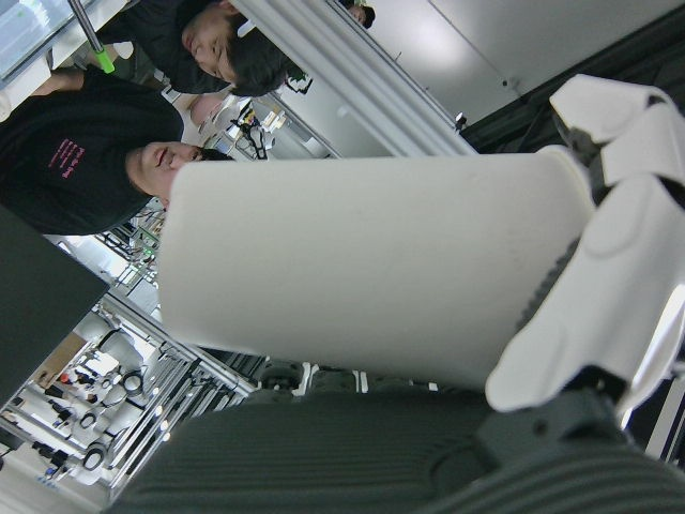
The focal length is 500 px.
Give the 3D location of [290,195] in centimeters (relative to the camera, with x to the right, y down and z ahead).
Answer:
(-1.4, -1.7, 12.9)

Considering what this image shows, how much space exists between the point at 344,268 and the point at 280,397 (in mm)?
37

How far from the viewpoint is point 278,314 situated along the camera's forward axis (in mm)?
129

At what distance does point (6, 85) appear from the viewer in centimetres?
88.4

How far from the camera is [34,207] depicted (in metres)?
1.200

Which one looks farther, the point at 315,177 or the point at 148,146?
the point at 148,146

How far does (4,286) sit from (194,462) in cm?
55.4

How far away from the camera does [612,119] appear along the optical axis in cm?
10.1

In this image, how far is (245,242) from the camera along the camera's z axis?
0.129 metres

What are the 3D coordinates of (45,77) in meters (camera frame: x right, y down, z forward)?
(-0.628, -0.385, 1.039)

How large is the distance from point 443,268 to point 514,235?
0.018m

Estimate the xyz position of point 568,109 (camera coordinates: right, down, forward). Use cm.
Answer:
(5.2, -3.5, 11.4)

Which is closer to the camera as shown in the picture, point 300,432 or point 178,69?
point 300,432

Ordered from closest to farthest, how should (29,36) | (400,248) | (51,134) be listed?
(400,248) < (29,36) < (51,134)

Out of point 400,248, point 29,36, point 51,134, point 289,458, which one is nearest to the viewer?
point 289,458

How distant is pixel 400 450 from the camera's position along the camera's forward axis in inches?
3.38

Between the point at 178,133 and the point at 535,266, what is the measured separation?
145.4 centimetres

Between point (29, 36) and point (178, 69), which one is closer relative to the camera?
point (29, 36)

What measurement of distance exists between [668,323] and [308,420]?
2.64 inches

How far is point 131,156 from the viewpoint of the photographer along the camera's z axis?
4.315 ft

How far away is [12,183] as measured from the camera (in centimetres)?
119.2

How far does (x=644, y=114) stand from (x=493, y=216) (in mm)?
36

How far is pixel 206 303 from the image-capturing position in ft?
0.441
